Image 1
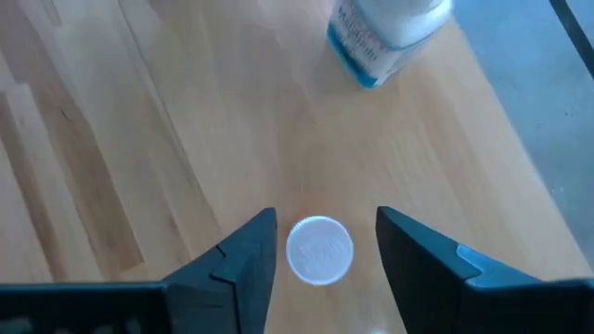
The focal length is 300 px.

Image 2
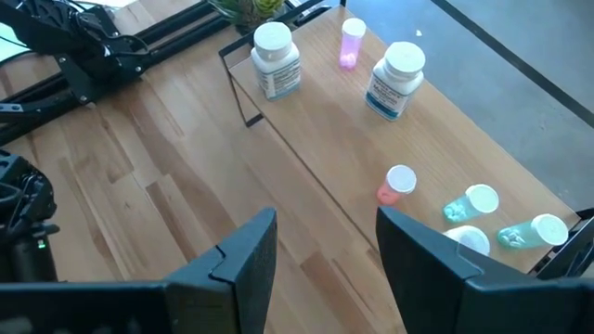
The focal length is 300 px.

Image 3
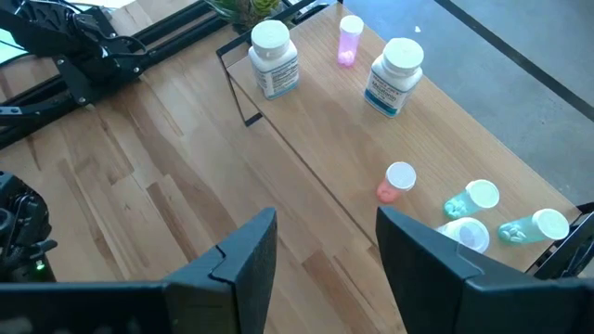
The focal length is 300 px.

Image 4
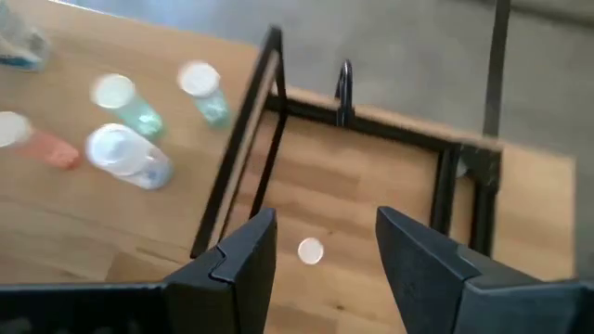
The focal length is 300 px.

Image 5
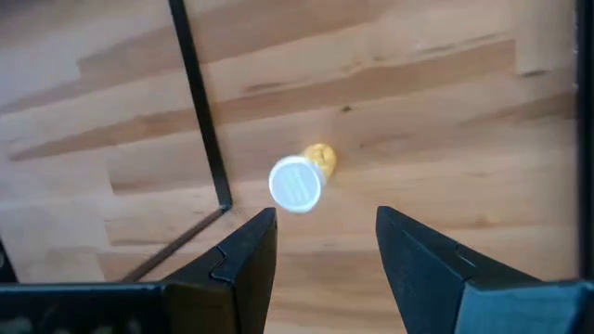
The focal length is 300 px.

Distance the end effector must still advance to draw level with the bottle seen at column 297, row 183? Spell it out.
four centimetres
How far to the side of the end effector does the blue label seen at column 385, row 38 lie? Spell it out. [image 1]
three centimetres to the right
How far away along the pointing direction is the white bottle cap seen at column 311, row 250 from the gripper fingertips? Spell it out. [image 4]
eighteen centimetres
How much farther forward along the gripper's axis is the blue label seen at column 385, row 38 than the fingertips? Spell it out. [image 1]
five centimetres
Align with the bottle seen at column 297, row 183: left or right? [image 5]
left
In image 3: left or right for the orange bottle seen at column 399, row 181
right
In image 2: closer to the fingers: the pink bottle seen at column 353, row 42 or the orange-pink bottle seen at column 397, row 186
the orange-pink bottle
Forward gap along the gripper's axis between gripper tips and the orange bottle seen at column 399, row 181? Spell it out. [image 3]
sixteen centimetres
